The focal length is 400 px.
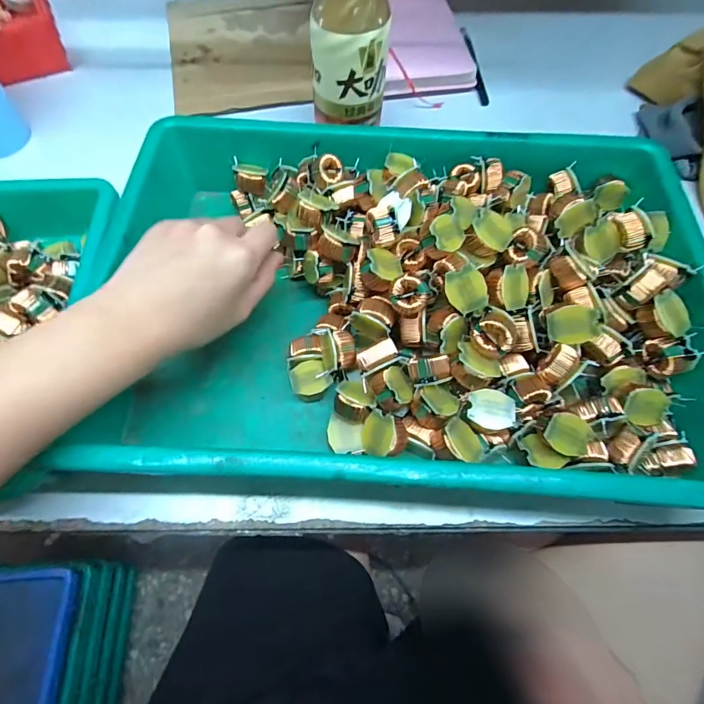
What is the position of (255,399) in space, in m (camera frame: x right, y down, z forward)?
(-0.075, 0.035, 0.312)

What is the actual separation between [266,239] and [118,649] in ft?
3.103

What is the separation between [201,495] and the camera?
0.291 meters

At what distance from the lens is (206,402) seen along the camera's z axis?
30.9cm

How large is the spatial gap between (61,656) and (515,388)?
0.815 metres

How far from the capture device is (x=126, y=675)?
2.707 feet

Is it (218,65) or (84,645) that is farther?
(84,645)

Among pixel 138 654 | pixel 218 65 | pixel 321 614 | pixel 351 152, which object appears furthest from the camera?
pixel 138 654

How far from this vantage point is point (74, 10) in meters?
0.506

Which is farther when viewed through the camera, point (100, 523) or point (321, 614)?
point (321, 614)

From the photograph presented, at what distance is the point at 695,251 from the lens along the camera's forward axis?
11.58 inches

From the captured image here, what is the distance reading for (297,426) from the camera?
307 mm

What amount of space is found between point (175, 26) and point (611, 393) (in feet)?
2.135

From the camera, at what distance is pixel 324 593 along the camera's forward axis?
0.410m

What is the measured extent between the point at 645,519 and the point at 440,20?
0.577m

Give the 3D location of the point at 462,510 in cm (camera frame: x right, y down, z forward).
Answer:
(7.6, 10.9, 29.5)

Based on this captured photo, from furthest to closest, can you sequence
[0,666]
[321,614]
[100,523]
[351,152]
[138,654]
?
[138,654] → [0,666] → [321,614] → [351,152] → [100,523]

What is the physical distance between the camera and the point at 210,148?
345mm

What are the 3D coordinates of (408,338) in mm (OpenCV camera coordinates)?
(40, -11, 291)

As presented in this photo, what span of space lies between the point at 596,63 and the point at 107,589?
3.837 ft

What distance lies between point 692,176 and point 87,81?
0.703 m

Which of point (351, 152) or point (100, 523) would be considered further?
point (351, 152)

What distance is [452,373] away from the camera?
0.907 feet
